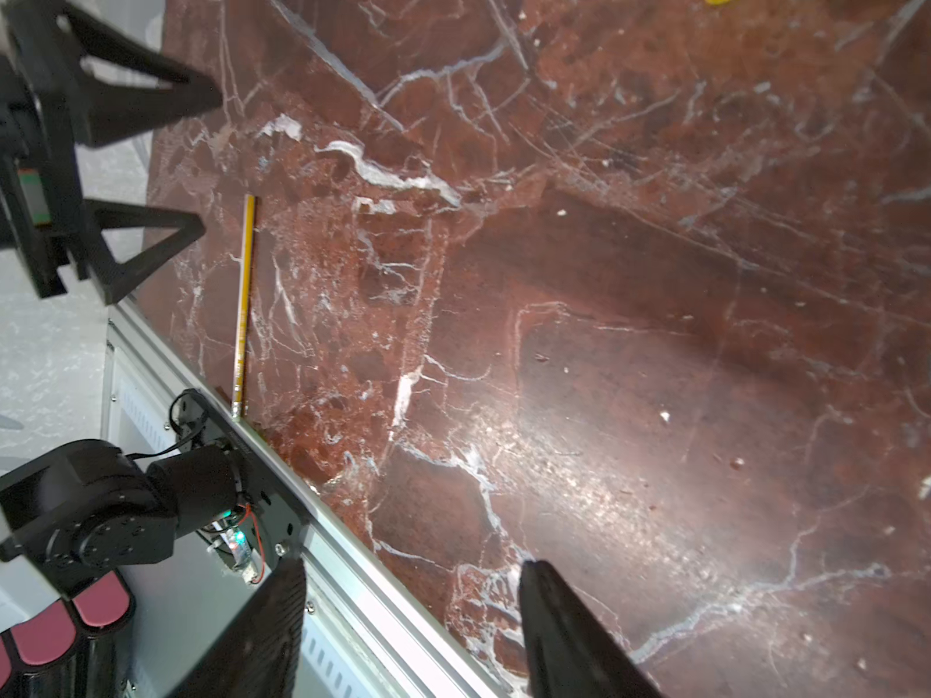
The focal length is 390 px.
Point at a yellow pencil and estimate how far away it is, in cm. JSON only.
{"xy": [247, 224], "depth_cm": 32.9}
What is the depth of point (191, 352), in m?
0.41
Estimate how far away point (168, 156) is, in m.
0.40
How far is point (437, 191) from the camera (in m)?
0.23
